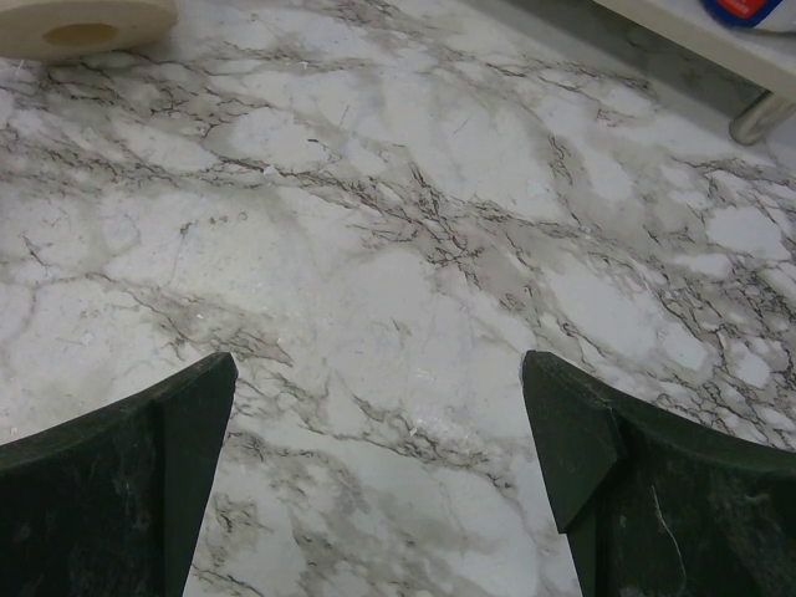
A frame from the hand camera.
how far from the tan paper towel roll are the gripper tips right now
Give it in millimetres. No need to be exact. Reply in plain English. From the end effector fingertips to the tan paper towel roll it is 324 mm.
